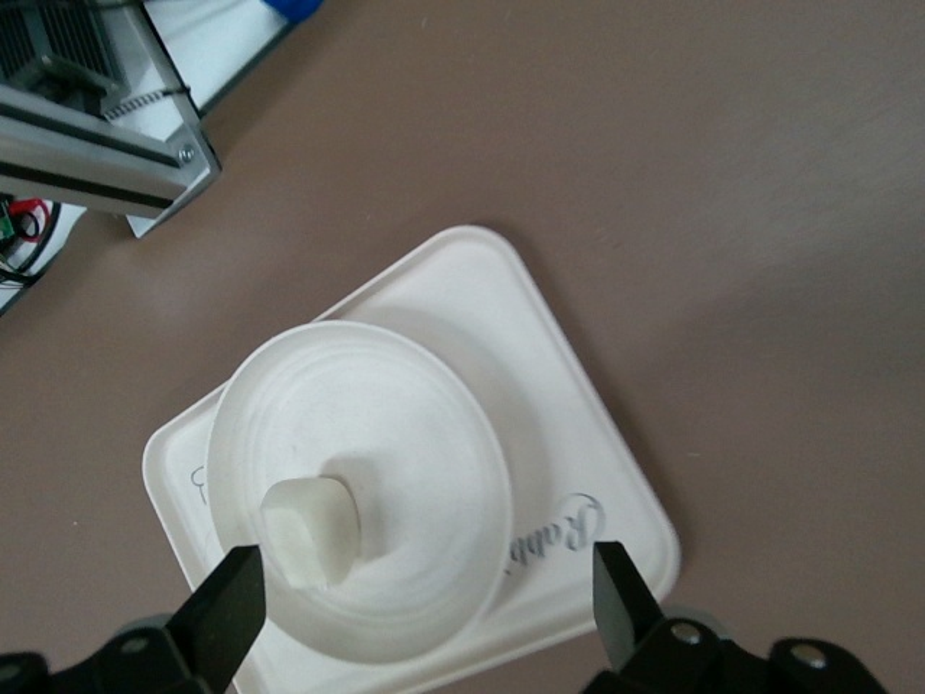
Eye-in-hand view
- Give the distance from the end effector fingertips to the tray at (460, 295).
- 17.1 cm
- Give the distance from the end effector fingertips to the round plate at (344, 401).
- 18.6 cm
